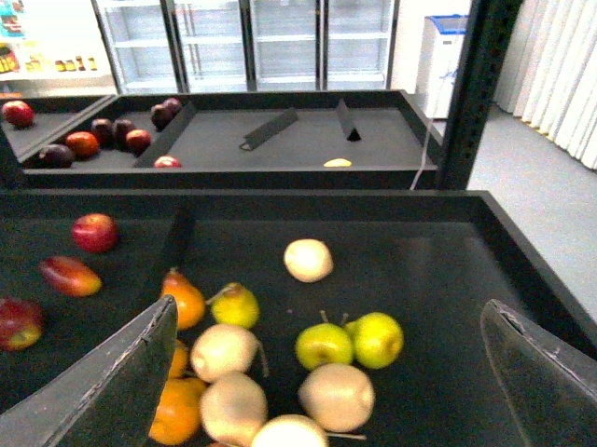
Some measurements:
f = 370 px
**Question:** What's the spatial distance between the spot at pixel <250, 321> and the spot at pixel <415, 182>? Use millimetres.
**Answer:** About 540 millimetres

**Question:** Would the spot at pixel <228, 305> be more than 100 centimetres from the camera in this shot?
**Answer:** No

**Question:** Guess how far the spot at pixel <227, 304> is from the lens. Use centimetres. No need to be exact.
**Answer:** About 58 centimetres

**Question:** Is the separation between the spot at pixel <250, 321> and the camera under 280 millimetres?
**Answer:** No

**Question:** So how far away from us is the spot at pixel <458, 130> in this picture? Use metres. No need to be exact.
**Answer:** About 0.78 metres

